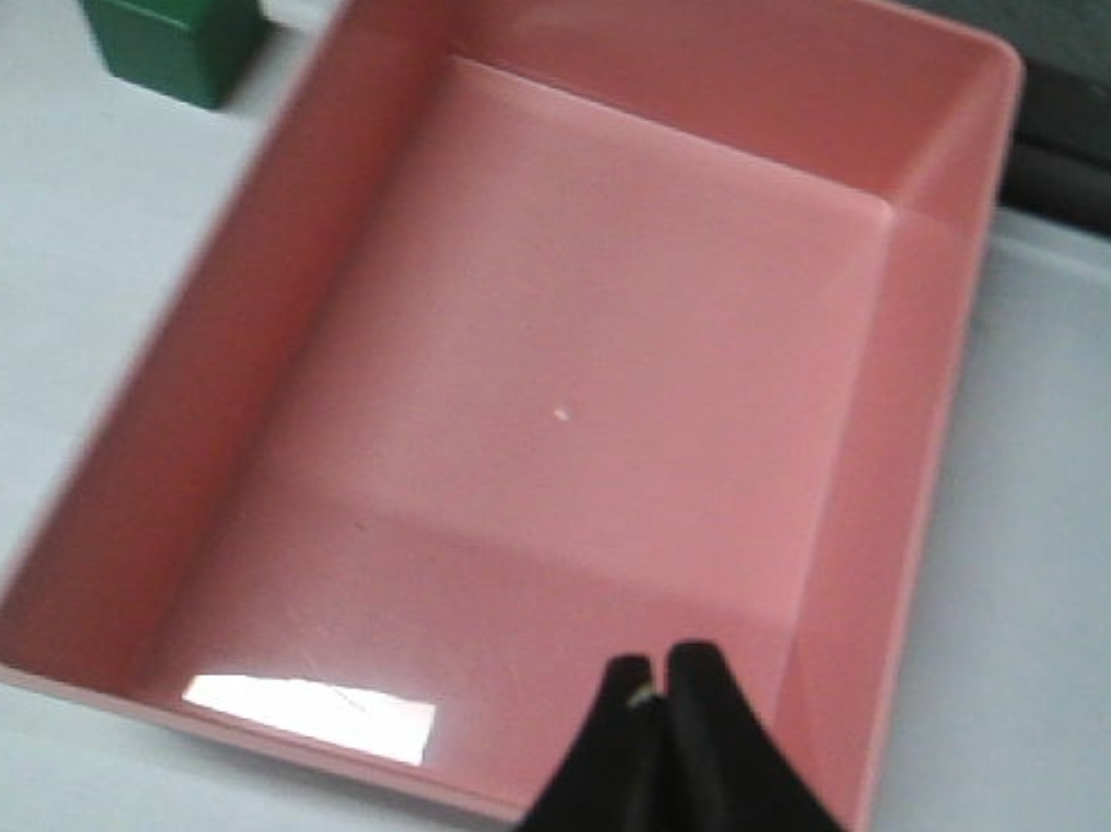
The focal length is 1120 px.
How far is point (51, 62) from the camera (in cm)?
45.8
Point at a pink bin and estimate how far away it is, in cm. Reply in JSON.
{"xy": [550, 367], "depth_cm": 44.8}
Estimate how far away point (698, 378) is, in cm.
45.9
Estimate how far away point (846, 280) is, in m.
0.49
